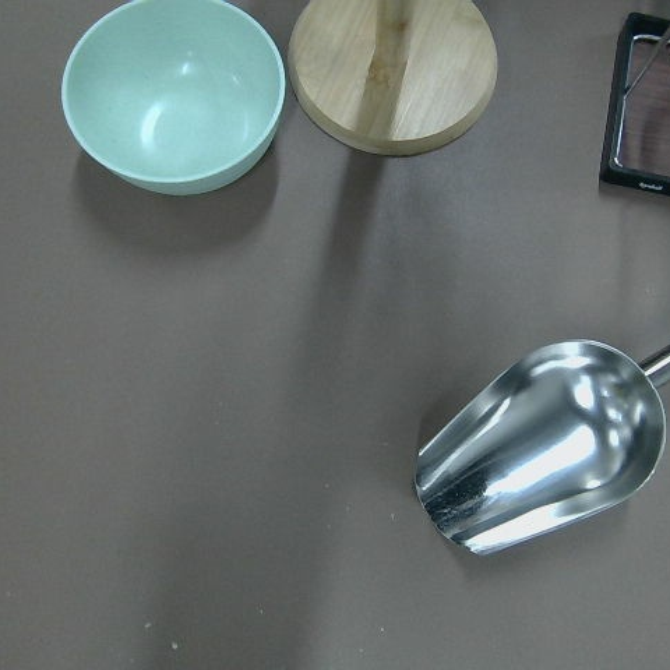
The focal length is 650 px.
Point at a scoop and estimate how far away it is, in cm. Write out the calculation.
Pixel: (561, 438)
Edges: (575, 340), (640, 487)
Size in the image = sqrt((640 - 575)^2 + (487 - 340)^2) = 161 px
Actual size: about 9.0 cm
Depth = focal length * actual size / size in the image = 650 * 9.0 / 161 = 36.3 cm
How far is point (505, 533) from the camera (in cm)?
37.0
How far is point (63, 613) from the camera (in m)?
0.367
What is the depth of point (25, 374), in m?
0.401
